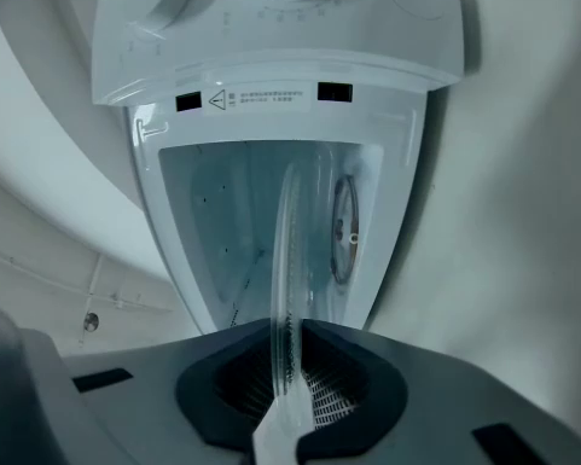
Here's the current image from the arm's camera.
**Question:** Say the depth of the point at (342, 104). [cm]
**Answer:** 9.3 centimetres

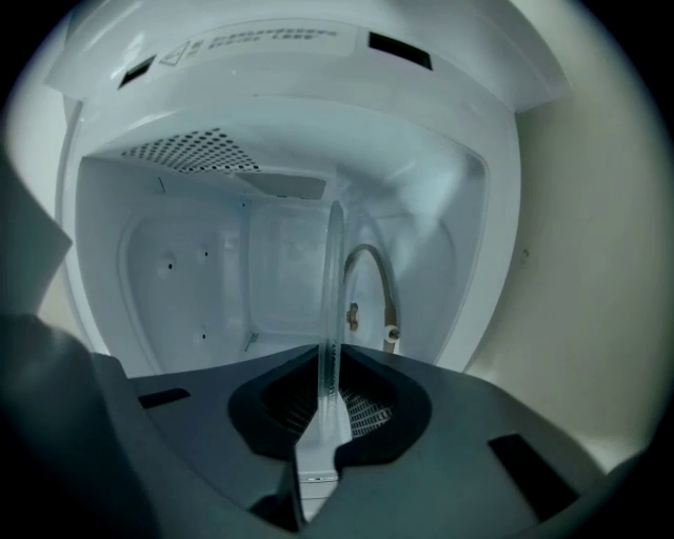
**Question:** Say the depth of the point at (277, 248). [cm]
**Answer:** 28.7 centimetres

